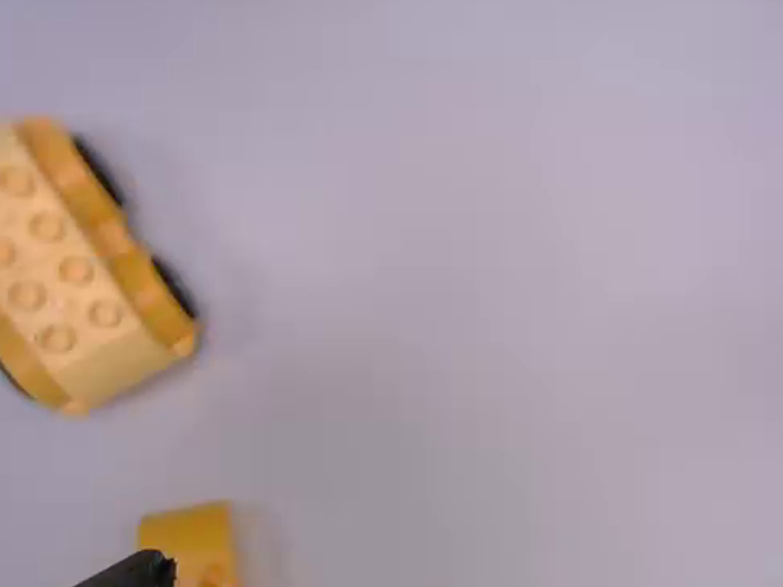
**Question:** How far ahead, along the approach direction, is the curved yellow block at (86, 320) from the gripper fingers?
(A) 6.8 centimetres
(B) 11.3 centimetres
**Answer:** (B)

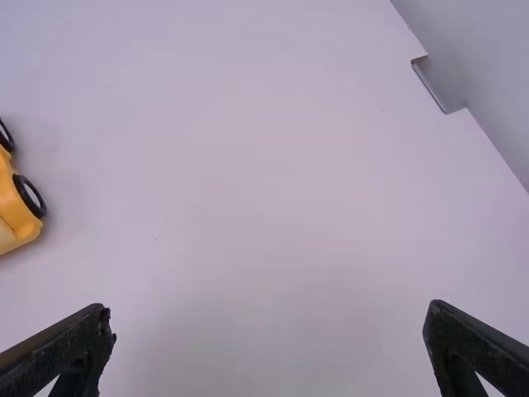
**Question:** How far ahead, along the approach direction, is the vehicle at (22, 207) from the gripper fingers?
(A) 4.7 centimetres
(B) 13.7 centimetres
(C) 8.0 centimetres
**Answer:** (C)

